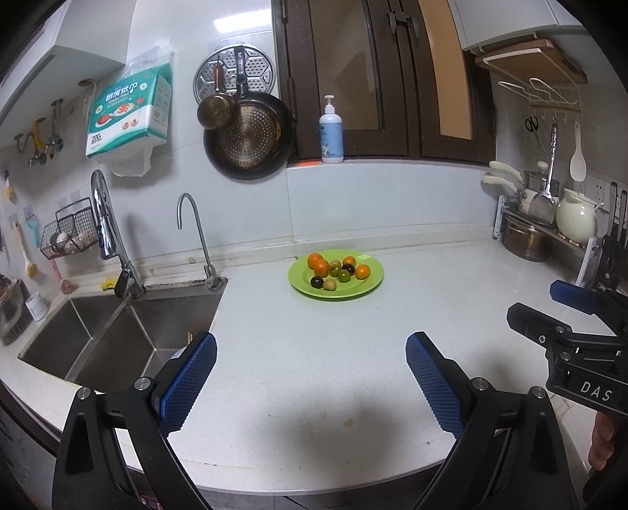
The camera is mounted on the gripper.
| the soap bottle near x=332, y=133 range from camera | 54 centimeters. |
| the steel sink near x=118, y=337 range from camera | 49 centimeters. |
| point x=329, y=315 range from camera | 44 centimeters. |
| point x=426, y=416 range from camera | 24 centimeters. |
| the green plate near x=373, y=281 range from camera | 51 centimeters. |
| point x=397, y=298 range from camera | 47 centimeters. |
